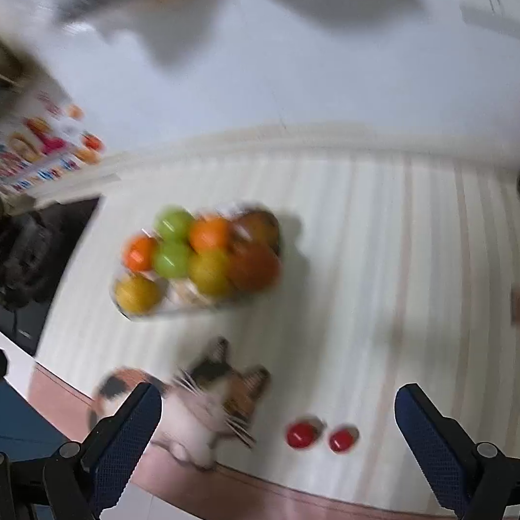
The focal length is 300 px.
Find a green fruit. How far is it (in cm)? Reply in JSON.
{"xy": [174, 222], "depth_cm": 38.9}
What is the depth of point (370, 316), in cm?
32.8
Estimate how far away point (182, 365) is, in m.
0.370
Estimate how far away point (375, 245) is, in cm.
35.9
